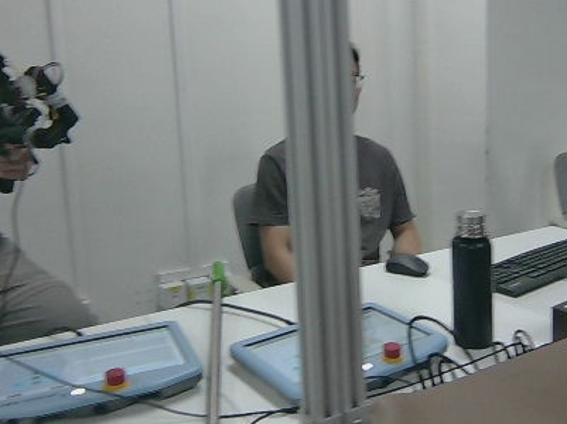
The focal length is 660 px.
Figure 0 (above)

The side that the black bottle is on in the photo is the right.
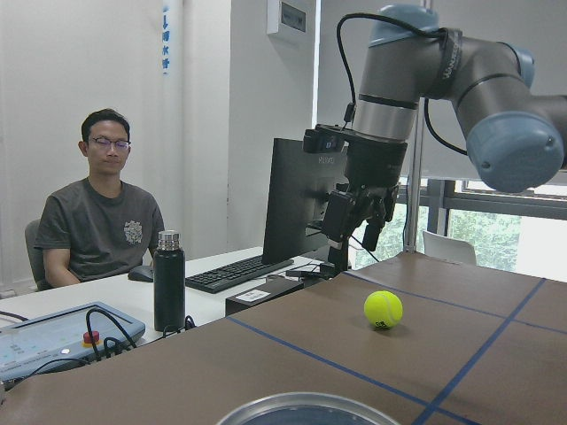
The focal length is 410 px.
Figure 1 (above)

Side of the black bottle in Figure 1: left.
